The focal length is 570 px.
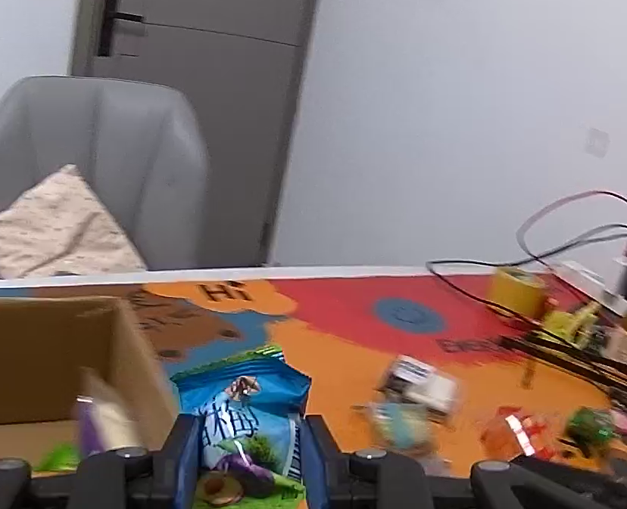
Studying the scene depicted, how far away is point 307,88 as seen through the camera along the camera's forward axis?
2.122 meters

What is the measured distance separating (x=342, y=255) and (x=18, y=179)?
113.3 cm

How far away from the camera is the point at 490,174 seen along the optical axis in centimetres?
131.7

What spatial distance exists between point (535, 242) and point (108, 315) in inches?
41.62

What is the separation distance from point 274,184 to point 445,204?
989mm

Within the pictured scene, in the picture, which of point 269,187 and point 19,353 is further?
point 269,187

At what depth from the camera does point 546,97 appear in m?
1.158

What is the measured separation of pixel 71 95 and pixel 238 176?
1.156 meters

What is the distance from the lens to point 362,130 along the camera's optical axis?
179.9 centimetres

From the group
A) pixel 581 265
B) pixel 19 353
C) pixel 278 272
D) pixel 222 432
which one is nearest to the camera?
pixel 222 432

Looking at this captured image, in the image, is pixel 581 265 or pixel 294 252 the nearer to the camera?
pixel 581 265

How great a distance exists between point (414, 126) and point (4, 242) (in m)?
1.121

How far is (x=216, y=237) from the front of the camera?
2.266 meters

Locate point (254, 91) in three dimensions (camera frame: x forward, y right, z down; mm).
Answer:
(2097, -218, -628)

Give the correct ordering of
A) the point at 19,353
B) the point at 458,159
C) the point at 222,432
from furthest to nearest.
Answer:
1. the point at 458,159
2. the point at 19,353
3. the point at 222,432

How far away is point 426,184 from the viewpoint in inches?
60.21

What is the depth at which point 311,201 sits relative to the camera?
6.841 feet

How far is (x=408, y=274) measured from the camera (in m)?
0.803

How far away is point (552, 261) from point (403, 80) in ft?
2.570

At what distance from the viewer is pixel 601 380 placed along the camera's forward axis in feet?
1.957

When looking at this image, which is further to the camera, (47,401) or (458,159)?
(458,159)

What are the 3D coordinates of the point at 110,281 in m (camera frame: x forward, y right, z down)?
(0.592, -0.222, 0.028)

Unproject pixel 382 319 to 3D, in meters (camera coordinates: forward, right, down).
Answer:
(0.647, 0.080, 0.074)
